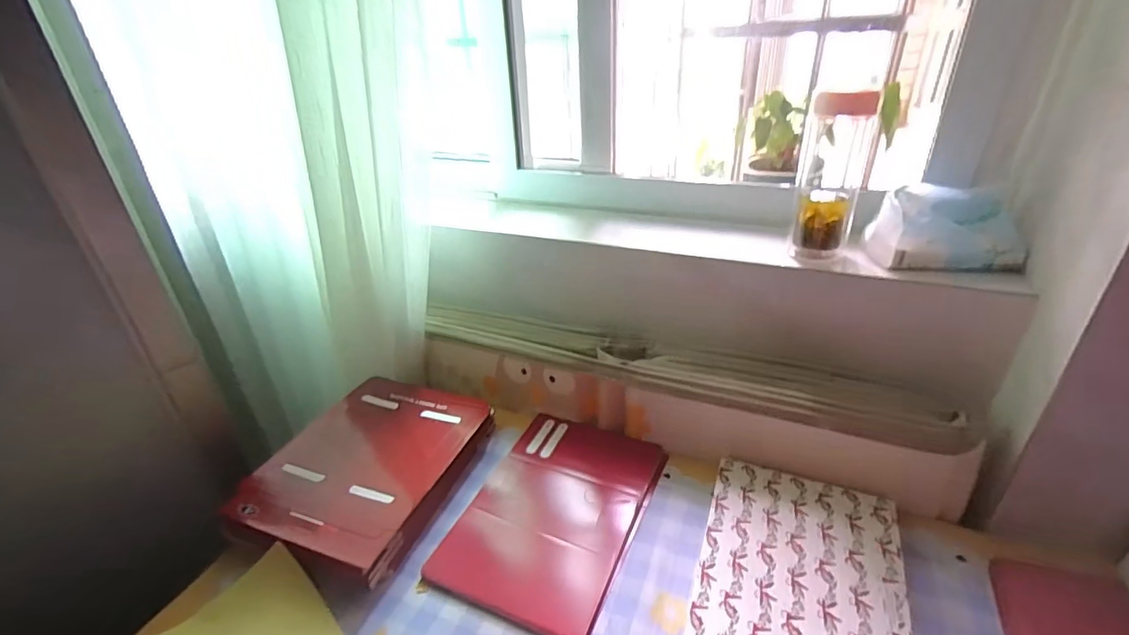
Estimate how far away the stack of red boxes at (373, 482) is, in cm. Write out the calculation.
Endpoints: (222, 516), (491, 408)
Actual size ≈ 36.3 cm
Size in the image = √((491 - 222)² + (516 - 408)²) = 290 px
Focal length ≈ 520 px
Distance from the camera = focal length · actual size / size in the image = 520 · 36.3 / 290 = 65.1 cm
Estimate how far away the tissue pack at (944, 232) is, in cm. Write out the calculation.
Endpoints: (862, 241), (1026, 246)
Actual size ≈ 18.3 cm
Size in the image = √((1026 - 862)² + (246 - 241)²) = 164 px
Distance from the camera = focal length · actual size / size in the image = 520 · 18.3 / 164 = 58.0 cm
